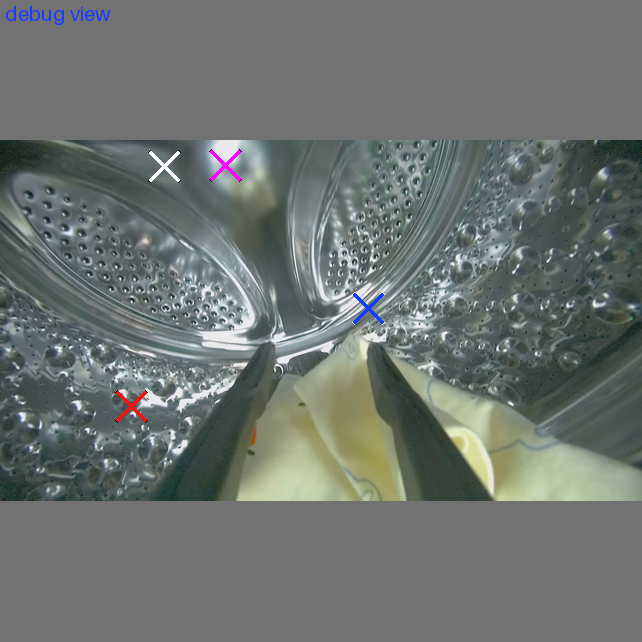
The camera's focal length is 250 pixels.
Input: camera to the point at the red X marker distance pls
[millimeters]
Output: 245 millimetres.
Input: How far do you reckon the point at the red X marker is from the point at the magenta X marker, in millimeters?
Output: 251 millimetres.
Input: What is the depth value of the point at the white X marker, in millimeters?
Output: 193 millimetres.
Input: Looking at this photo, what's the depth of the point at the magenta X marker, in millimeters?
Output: 204 millimetres.
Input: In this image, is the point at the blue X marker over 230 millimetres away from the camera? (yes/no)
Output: Yes.
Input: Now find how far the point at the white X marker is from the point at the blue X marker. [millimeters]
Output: 270 millimetres.
